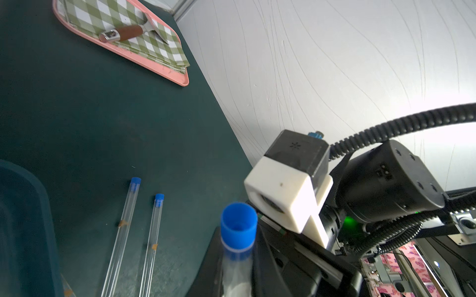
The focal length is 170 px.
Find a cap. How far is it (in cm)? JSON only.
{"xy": [238, 226], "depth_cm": 6.6}
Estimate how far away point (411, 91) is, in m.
0.497
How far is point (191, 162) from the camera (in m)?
0.430
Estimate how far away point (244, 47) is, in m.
0.619
